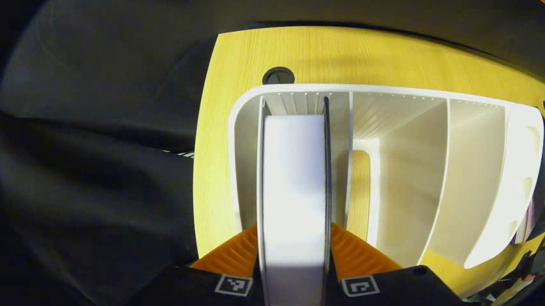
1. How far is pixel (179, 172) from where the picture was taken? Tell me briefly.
The range from the camera to pixel (179, 172) is 655 millimeters.
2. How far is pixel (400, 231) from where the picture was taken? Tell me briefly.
The range from the camera to pixel (400, 231) is 209 millimeters.
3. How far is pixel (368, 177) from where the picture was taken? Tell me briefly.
The range from the camera to pixel (368, 177) is 298 millimeters.
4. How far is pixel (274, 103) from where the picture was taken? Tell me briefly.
The range from the camera to pixel (274, 103) is 152 millimeters.
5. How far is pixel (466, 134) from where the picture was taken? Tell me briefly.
The range from the camera to pixel (466, 134) is 167 millimeters.
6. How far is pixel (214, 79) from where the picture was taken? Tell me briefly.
The range from the camera to pixel (214, 79) is 330 millimeters.
